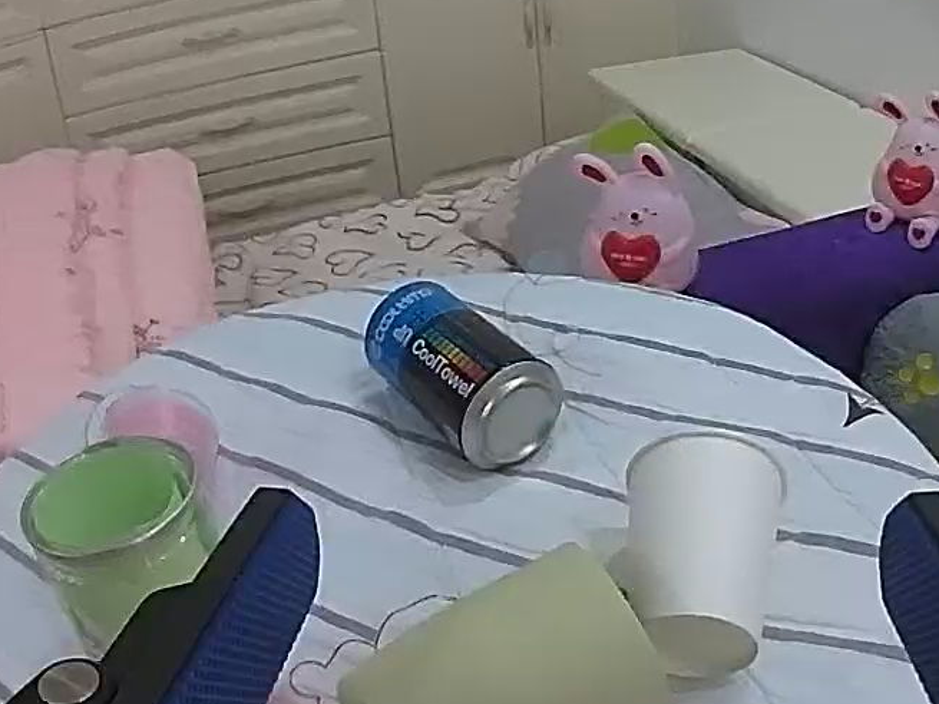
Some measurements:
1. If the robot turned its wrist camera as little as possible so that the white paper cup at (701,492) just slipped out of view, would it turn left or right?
left
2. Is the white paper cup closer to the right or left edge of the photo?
right
